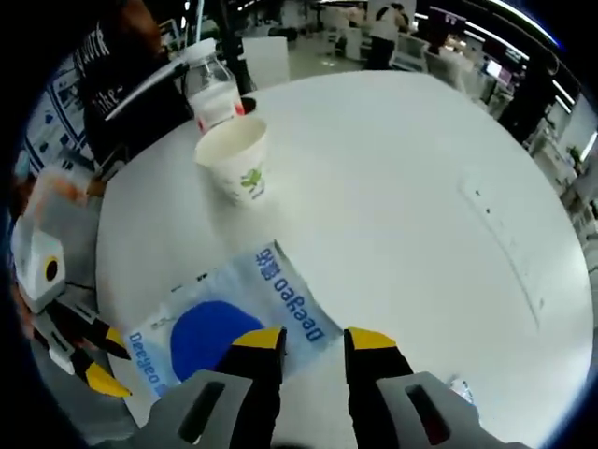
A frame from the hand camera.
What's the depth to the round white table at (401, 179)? 23.5cm
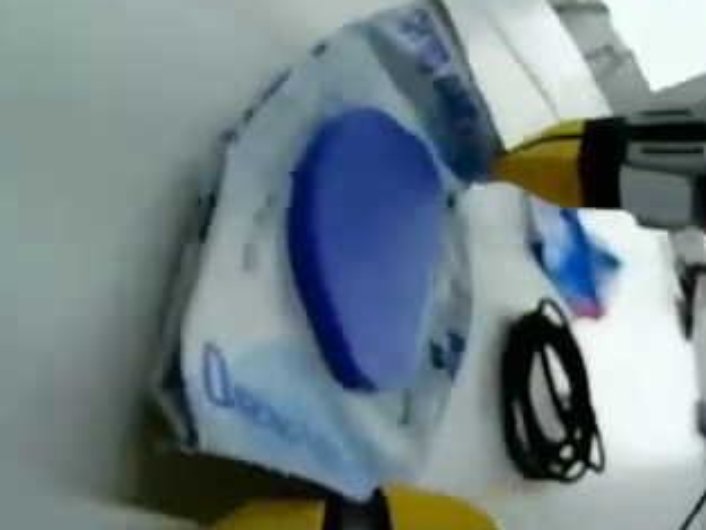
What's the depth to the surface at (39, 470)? 8.1cm
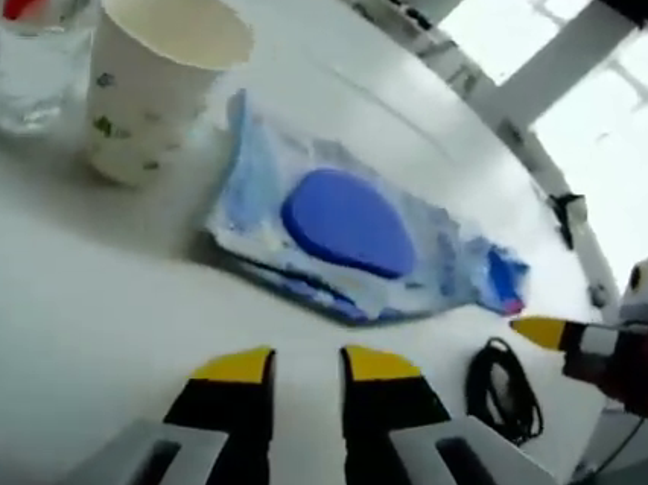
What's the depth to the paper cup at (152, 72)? 7.8cm
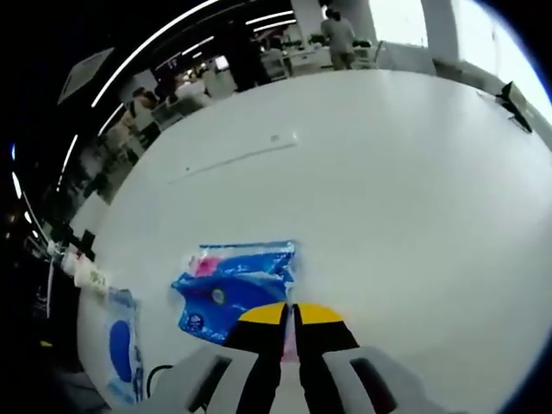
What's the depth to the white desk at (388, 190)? 19.1cm
